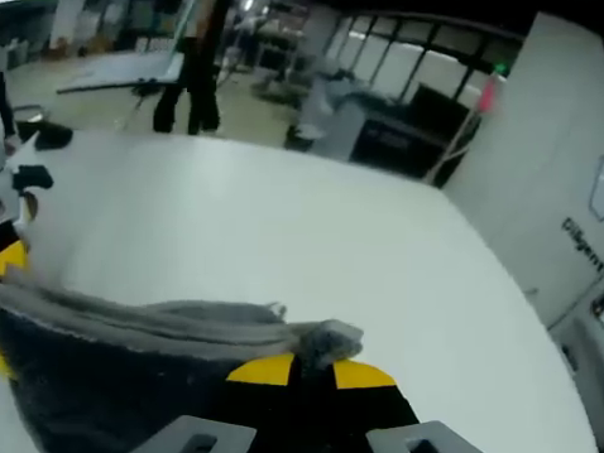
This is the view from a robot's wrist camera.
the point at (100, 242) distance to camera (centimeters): 26
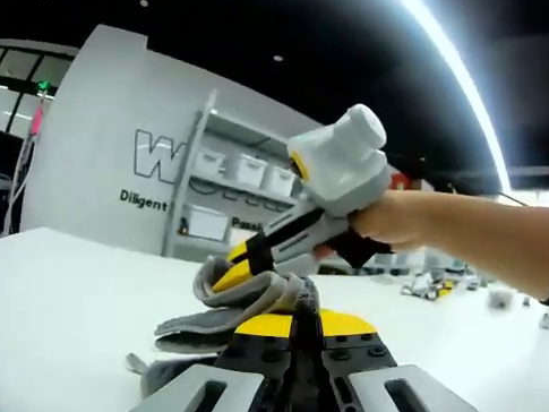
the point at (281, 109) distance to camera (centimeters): 308
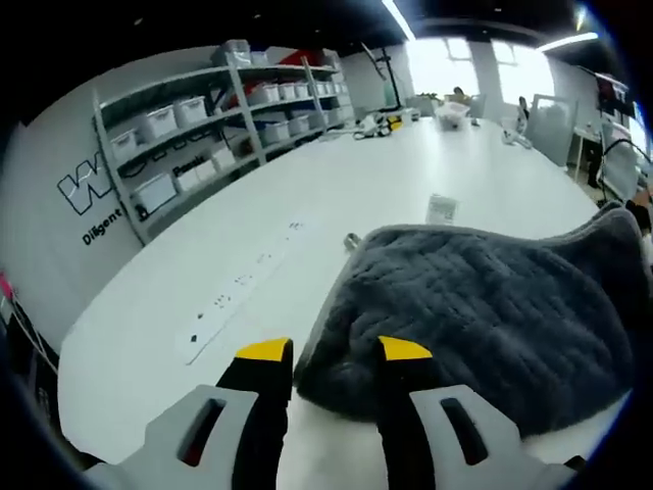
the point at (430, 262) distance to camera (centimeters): 17
